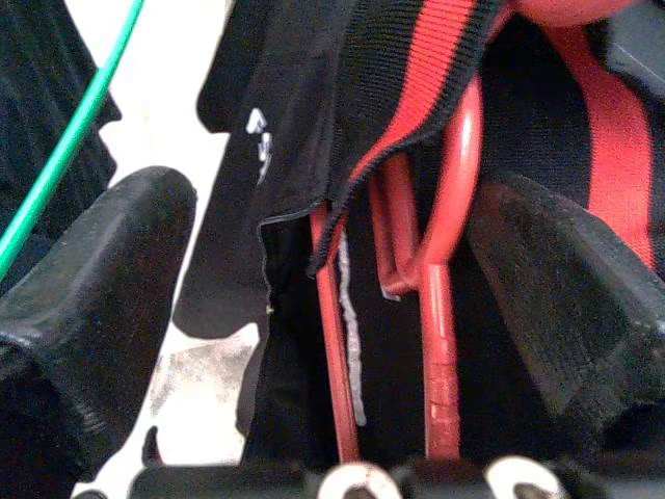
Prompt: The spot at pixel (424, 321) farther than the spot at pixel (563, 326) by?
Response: by 2.8 centimetres

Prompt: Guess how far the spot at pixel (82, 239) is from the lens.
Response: It's roughly 6.5 centimetres from the lens.

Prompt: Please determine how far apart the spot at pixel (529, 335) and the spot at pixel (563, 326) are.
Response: Roughly 1.1 centimetres.

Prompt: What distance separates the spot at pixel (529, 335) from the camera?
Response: Looks like 7.9 centimetres.

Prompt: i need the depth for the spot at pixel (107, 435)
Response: About 6.4 centimetres from the camera.

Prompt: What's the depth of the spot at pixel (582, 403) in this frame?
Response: Close to 6.4 centimetres.

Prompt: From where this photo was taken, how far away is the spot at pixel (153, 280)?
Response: The depth is 7.5 centimetres.

